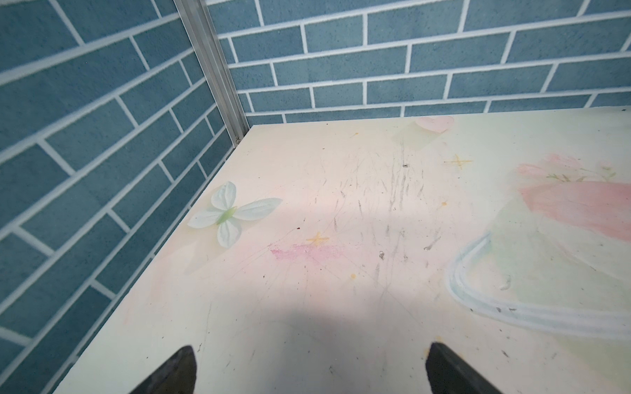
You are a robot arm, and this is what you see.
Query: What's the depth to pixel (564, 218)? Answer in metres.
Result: approximately 0.221 metres
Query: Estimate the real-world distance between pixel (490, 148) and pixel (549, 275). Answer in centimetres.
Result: approximately 17.3 centimetres
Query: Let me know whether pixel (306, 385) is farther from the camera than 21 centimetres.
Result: nope
